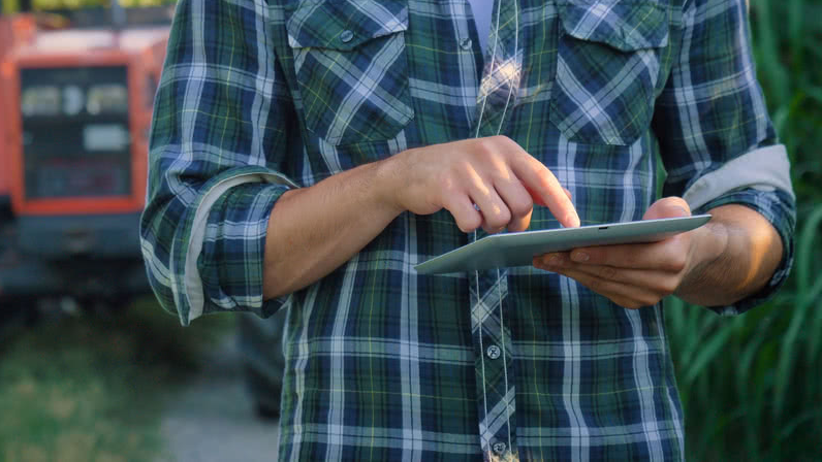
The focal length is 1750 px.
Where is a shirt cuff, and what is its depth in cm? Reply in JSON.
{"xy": [226, 244], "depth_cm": 146.6}
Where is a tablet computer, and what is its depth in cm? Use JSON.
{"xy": [555, 243], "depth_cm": 129.8}
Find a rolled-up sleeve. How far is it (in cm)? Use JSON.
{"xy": [215, 138], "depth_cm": 150.7}
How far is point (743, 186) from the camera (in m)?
1.582
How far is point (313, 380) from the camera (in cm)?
151.7
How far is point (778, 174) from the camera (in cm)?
159.9
